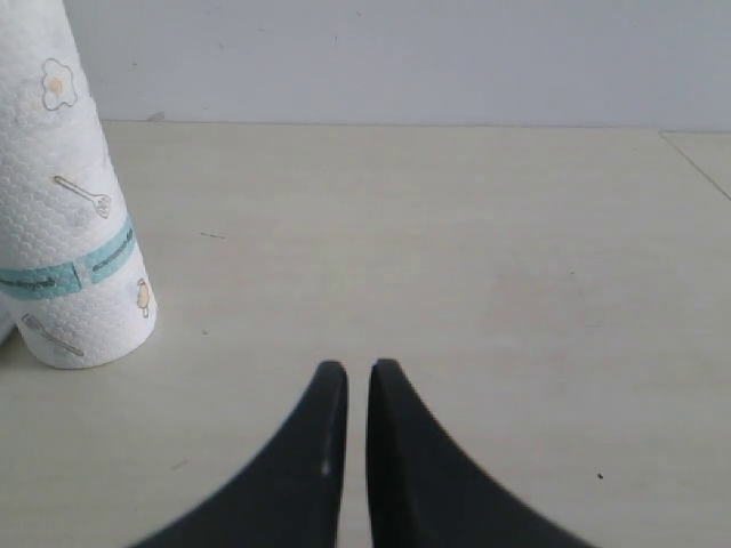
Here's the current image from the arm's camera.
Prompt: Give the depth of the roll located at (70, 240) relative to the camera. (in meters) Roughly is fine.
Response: approximately 0.31m

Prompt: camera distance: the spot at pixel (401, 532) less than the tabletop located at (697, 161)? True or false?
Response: true

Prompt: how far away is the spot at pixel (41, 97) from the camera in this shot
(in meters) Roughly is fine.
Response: approximately 0.27m

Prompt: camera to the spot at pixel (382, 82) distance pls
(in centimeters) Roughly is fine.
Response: approximately 65cm

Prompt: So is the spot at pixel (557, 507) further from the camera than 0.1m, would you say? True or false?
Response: true

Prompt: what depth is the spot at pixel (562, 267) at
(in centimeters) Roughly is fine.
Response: approximately 45cm

